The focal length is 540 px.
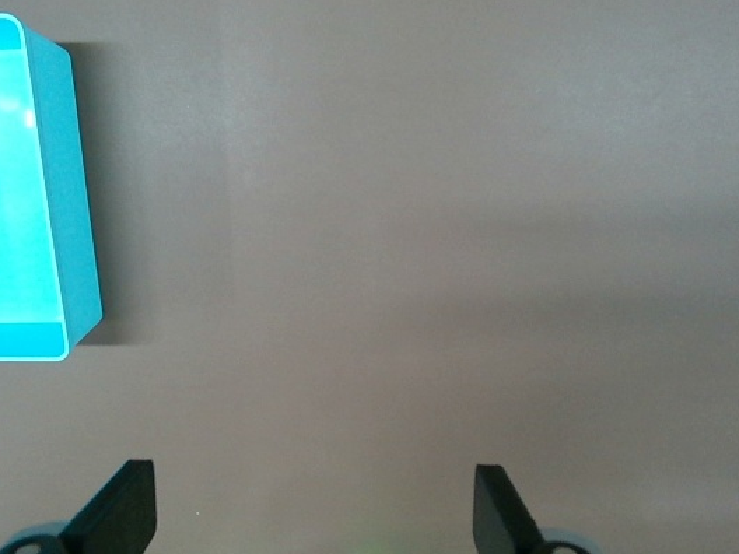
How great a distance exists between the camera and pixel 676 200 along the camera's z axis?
2.018ft

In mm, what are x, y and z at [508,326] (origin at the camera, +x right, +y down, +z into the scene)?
(163, 59, 641)

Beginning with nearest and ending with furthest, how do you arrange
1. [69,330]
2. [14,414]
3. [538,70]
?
1. [69,330]
2. [538,70]
3. [14,414]

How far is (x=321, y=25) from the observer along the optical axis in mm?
562

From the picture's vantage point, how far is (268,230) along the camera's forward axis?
0.607 metres

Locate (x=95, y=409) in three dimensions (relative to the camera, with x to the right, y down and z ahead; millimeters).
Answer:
(-336, 163, 647)

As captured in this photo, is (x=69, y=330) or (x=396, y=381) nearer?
(x=69, y=330)

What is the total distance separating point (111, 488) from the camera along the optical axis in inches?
5.04

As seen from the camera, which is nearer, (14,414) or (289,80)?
(289,80)

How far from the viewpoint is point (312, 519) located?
2.261ft

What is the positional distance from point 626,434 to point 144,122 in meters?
0.675

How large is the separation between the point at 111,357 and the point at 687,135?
70.1 centimetres

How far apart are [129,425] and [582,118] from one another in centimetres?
63.7

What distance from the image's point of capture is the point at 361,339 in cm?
63.8

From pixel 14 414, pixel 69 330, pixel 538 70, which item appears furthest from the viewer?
pixel 14 414

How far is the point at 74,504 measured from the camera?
0.675m

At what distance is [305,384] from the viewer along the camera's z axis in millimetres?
648

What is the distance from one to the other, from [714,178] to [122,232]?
662 mm

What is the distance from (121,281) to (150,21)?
0.282 metres

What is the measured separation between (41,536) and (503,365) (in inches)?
23.35

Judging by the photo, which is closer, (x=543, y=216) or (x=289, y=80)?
(x=289, y=80)

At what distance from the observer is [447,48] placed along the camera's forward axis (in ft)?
1.875

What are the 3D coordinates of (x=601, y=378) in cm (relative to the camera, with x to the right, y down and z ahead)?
(27.9, 12.3, 65.9)
